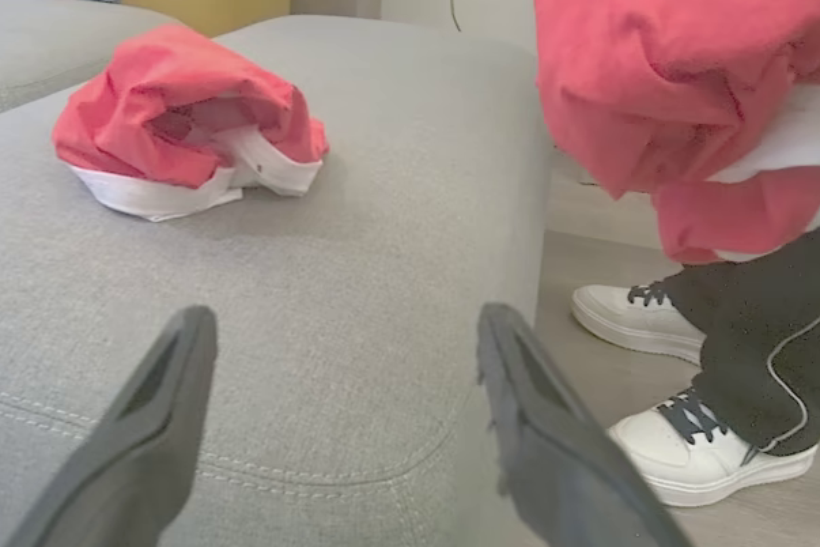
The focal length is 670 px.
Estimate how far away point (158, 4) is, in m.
1.290
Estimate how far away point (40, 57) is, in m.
0.867
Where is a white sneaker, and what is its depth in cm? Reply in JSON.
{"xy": [699, 464], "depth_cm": 74.5}
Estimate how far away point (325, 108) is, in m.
0.666
